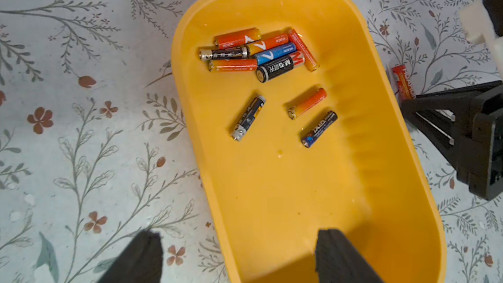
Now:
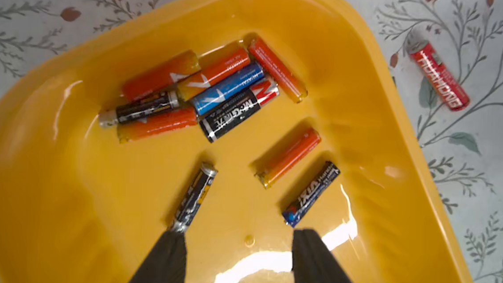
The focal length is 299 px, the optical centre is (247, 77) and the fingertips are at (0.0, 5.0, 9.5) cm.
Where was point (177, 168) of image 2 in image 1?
[240, 96]
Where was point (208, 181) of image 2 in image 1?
[261, 104]
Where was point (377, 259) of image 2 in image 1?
[360, 183]
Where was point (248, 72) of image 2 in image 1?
[287, 46]
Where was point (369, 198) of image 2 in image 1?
[355, 138]
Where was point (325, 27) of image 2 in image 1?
[336, 18]
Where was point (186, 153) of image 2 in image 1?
[246, 88]
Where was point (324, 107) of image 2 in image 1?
[329, 75]
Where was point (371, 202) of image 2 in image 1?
[357, 137]
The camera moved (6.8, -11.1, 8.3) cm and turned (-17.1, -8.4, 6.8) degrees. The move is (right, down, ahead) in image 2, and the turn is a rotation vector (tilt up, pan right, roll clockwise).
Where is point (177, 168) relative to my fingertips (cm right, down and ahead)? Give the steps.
Same point in image 1: (240, 96)
Lens distortion: small
Corrected for the turn = (240, 96) rotated by (17.1, 8.4, -6.8) degrees = (282, 3)
Parallax in y = 3 - 168 = -165 px
Pixels from centre = 3 - 77 = -74 px
Depth = (focal length × move down - pixels from centre × move ahead) / parallax = (299 × (-11.1) - (-74) × 8.3) / (-165) = (-3318.9 - (-614.2)) / (-165) = -2704.7 / (-165) = 16.4 cm
Right of the camera ≈ -3.8 cm
Down from the camera ≈ 4.7 cm
From the fingertips = (right, down, depth) - fingertips = (-3.8, 4.7, 16.4) - (0.0, 5.0, 9.5) = (-3.8, -0.3, 6.9) cm
Is that point where the fingertips would close? no
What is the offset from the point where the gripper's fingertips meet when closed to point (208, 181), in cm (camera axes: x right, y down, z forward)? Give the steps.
Same point in image 1: (261, 104)
Lens distortion: small
Corrected for the turn = (261, 104) rotated by (17.1, 8.4, -6.8) degrees = (304, 9)
Parallax in y = 9 - 181 = -172 px
Pixels from centre = 9 - 77 = -68 px
Depth = (focal length × move down - pixels from centre × move ahead) / parallax = (299 × (-11.1) - (-68) × 8.3) / (-172) = (-3318.9 - (-564.4)) / (-172) = -2754.5 / (-172) = 16.0 cm
Right of the camera ≈ -2.1 cm
Down from the camera ≈ 5.2 cm
From the fingertips = (right, down, depth) - fingertips = (-2.1, 5.2, 16.0) - (0.0, 5.0, 9.5) = (-2.1, 0.2, 6.5) cm
Is that point where the fingertips would close? no
